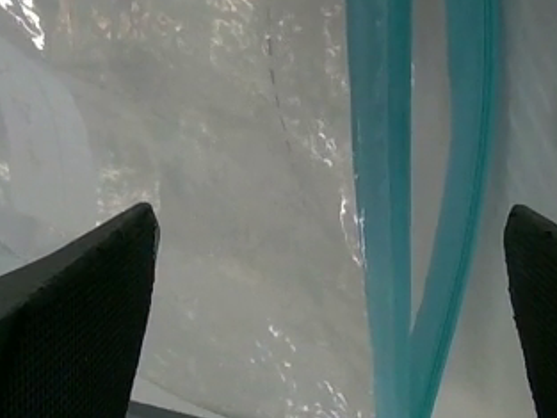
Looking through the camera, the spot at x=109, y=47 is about 26.0 centimeters away.
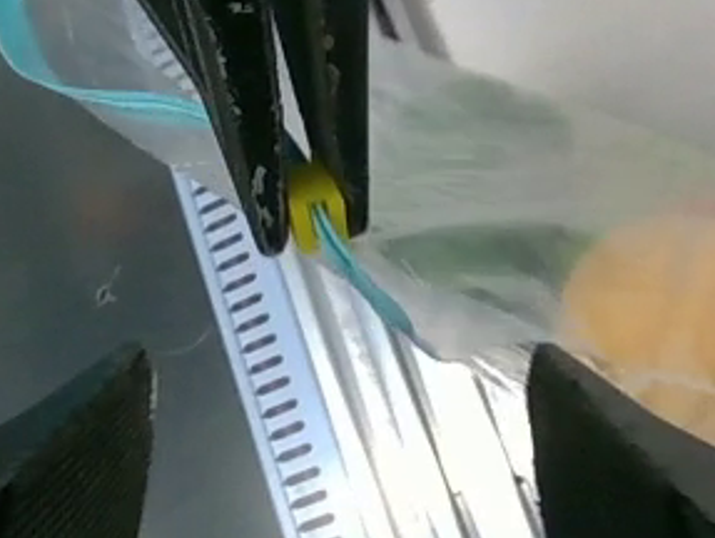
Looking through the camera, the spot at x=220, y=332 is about 48.9 centimeters away.
